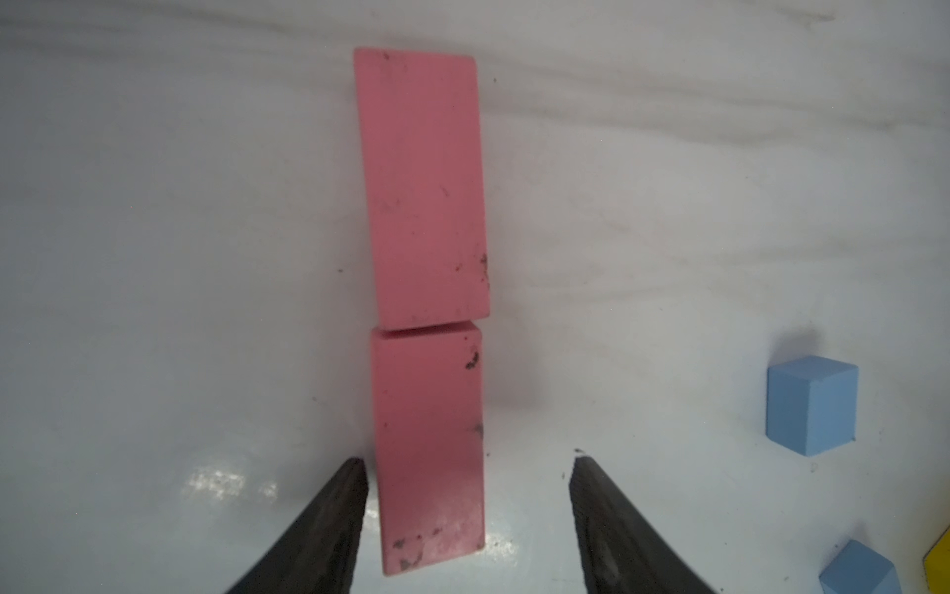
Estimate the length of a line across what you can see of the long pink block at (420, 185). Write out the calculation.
Actual size ~ 2.6 cm
Edge pixels: (367, 190), (482, 180)
Size in the image = sqrt((482 - 367)**2 + (190 - 180)**2) = 115 px
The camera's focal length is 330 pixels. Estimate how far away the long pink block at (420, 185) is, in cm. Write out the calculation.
Distance from the camera = focal length * actual size / size in the image = 330 * 2.6 / 115 = 7.5 cm
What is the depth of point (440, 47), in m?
0.087
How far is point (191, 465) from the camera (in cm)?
8.3
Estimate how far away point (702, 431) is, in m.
0.129
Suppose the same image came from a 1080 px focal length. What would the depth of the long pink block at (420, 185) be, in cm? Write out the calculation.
Distance from the camera = focal length * actual size / size in the image = 1080 * 2.6 / 115 = 24.4 cm
